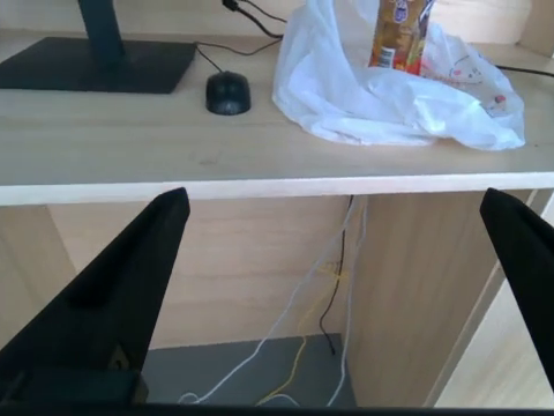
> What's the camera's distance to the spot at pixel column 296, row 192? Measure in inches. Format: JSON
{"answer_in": 12.8}
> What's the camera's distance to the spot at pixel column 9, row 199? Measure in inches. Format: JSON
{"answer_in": 12.4}
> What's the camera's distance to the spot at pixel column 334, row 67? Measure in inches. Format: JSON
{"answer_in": 15.2}
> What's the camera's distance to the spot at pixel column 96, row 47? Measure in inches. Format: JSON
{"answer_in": 20.5}
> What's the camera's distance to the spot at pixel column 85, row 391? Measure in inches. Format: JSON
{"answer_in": 2.6}
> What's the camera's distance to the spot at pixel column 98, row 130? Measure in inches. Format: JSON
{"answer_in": 15.2}
